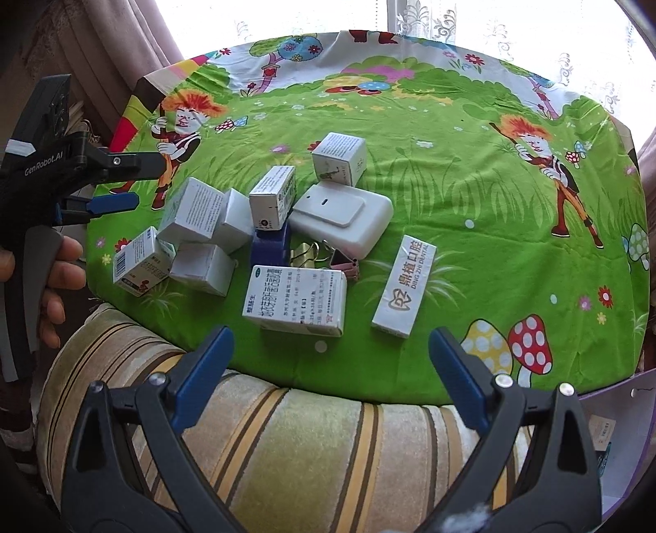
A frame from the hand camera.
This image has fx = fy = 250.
1. What's the spatial distance between point [376, 272] and point [368, 212], in cm?
about 5.0 centimeters
2. distance camera point [368, 212]
Use cm.
about 20.6 centimeters
3. Estimate depth: point [314, 441]. Use cm.
about 11.2 centimeters
